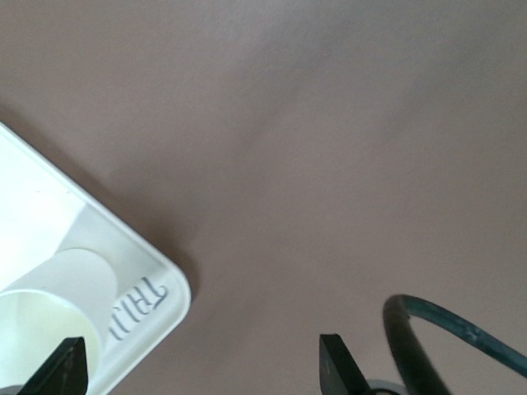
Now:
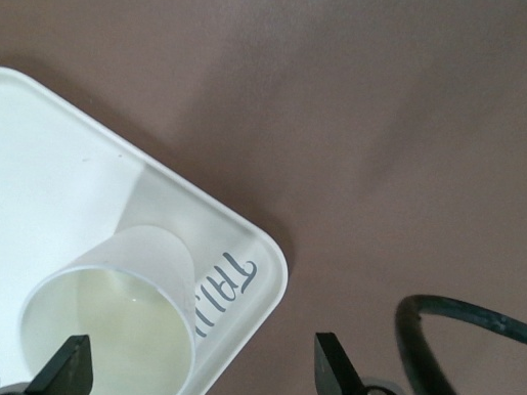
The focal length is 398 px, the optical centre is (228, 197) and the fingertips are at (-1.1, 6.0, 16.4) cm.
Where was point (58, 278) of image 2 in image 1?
[4, 296]
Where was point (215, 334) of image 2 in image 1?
[129, 339]
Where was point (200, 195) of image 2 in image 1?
[127, 233]
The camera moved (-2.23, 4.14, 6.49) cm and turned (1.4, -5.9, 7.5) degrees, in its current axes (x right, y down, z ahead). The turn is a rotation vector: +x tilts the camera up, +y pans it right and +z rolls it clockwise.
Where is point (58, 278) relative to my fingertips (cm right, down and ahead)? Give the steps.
In image 1: (4, 296)
Lens distortion: small
With the camera's turn undone = (4, 296) rotated by (-1.4, 5.9, -7.5) degrees = (68, 326)
Parallax in y = 326 - 278 = 48 px
Pixels from centre = 326 - 197 = 129 px
Depth = (focal length * move down - pixels from centre * move ahead) / parallax = (398 * 4.14 - 129 * 6.49) / 48 = (1647.72 - 837.21) / 48 = 810.51 / 48 = 16.9 cm
Right of the camera = (x - centre x) * depth / focal length = (58 - 228) * 16.9 / 398 = -7.2 cm
Down from the camera = (y - centre y) * depth / focal length = (278 - 197) * 16.9 / 398 = 3.4 cm
Offset = (right, down, depth) - fingertips = (-7.2, 3.4, 16.9) - (-1.1, 6.0, 16.4) = (-6.1, -2.6, 0.5) cm
Between the fingers? no
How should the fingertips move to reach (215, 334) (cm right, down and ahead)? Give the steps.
In image 1: (129, 339)
Lens distortion: small
With the camera's turn undone = (129, 339) rotated by (-1.4, 5.9, -7.5) degrees = (190, 356)
Parallax in x = 190 - 215 = -25 px
Pixels from centre = 190 - 228 = -38 px
Depth = (focal length * move right - pixels from centre * move ahead) / parallax = (398 * (-2.23) - (-38) * 6.49) / (-25) = (-887.54 - (-246.62)) / (-25) = -640.92 / (-25) = 25.6 cm
Right of the camera = (x - centre x) * depth / focal length = (215 - 228) * 25.6 / 398 = -0.8 cm
Down from the camera = (y - centre y) * depth / focal length = (334 - 197) * 25.6 / 398 = 8.8 cm
Offset = (right, down, depth) - fingertips = (-0.8, 8.8, 25.6) - (-1.1, 6.0, 16.4) = (0.3, 2.8, 9.2) cm
Between the fingers? no
